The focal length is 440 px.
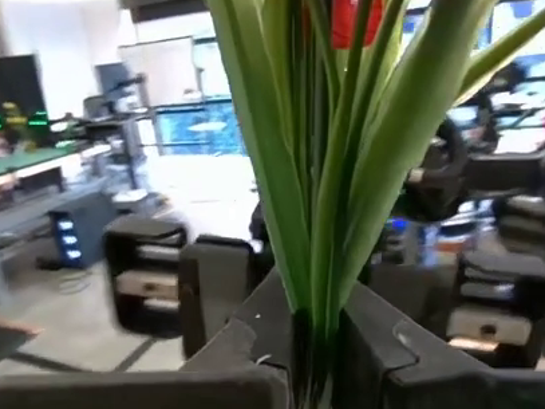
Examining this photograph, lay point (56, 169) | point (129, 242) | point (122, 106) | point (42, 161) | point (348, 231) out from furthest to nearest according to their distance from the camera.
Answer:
point (122, 106) → point (56, 169) → point (42, 161) → point (129, 242) → point (348, 231)

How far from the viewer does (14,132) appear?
3.49m

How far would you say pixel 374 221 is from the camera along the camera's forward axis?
8.0 centimetres

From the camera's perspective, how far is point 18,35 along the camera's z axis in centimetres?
394.0

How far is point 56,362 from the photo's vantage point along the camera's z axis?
2.25 meters

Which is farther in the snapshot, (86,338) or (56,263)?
(56,263)

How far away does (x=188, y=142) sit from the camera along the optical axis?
17.118 ft

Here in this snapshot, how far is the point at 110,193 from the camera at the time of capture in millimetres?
3603

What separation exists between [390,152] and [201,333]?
126 millimetres

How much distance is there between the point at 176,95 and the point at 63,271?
8.312 ft

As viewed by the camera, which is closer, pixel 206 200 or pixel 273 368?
pixel 273 368

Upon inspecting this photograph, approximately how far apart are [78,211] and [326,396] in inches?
138.48

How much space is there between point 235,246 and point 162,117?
5.22 meters

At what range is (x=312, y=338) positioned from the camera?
8.1 centimetres

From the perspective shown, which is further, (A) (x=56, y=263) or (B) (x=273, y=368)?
(A) (x=56, y=263)

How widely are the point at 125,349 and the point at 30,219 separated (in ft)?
5.04

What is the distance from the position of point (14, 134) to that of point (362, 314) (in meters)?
4.06

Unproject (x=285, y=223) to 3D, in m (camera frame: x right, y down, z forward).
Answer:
(0.003, 0.004, 0.083)

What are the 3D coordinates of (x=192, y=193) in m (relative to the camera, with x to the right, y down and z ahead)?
(-0.908, -0.120, 4.901)

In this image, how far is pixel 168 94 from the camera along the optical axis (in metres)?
5.04

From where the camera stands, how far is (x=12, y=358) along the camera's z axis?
231.7 centimetres

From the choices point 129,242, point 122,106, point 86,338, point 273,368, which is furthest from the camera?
point 122,106

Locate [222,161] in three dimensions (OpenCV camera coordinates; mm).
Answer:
(-601, -517, 5267)
